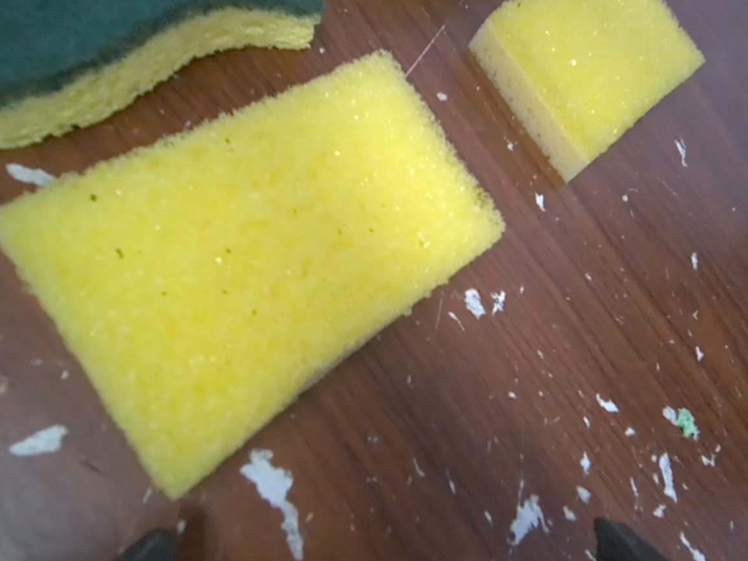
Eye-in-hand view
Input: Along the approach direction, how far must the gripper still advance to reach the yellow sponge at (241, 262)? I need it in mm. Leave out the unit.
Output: 41
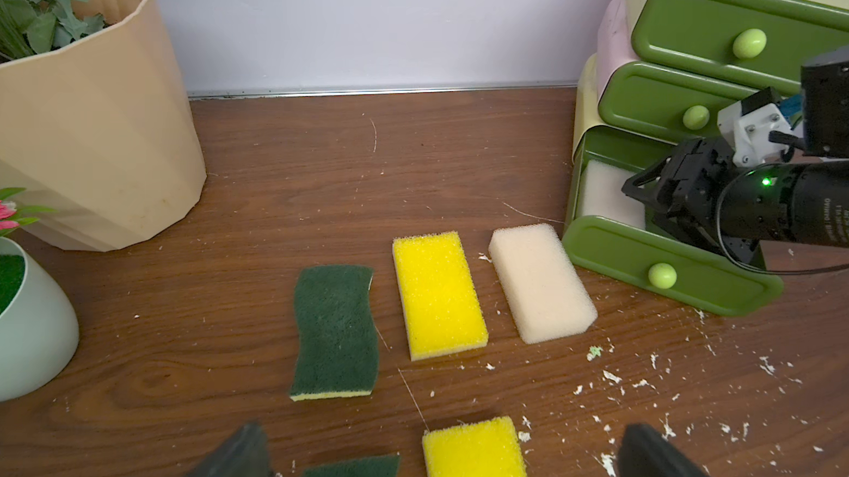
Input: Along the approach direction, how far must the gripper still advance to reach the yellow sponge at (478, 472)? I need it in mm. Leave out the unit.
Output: 94
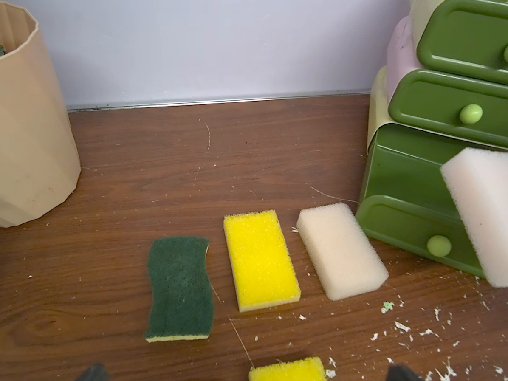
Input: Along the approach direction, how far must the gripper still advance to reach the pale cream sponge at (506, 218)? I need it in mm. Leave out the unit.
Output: 144
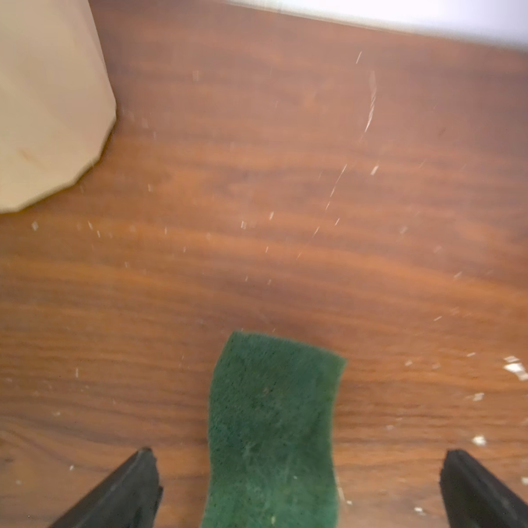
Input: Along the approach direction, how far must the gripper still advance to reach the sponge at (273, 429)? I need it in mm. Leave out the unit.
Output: 41
